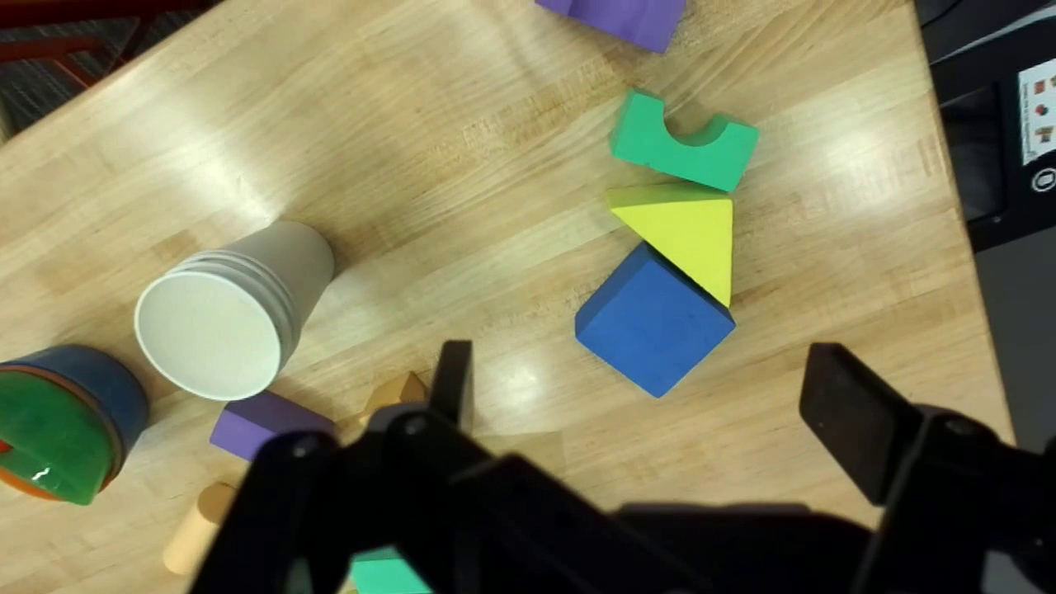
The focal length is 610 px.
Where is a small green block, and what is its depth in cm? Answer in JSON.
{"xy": [681, 161], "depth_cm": 34.7}
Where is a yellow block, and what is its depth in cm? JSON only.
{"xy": [692, 234], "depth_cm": 36.4}
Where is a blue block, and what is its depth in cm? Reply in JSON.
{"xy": [656, 325], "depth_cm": 39.3}
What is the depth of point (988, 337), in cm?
42.4
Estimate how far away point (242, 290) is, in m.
0.31
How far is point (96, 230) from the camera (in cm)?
43.2
